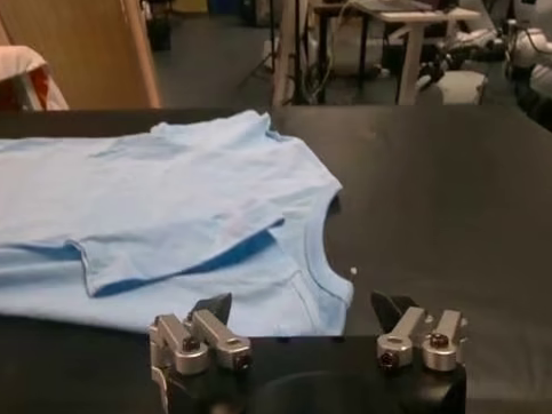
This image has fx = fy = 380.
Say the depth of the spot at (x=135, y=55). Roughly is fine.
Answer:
about 190 centimeters
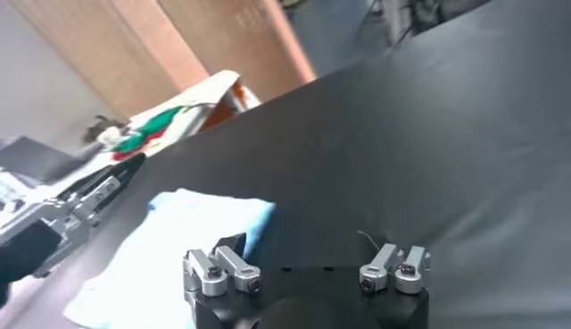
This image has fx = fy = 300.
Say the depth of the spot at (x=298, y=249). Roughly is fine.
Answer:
about 31 centimeters
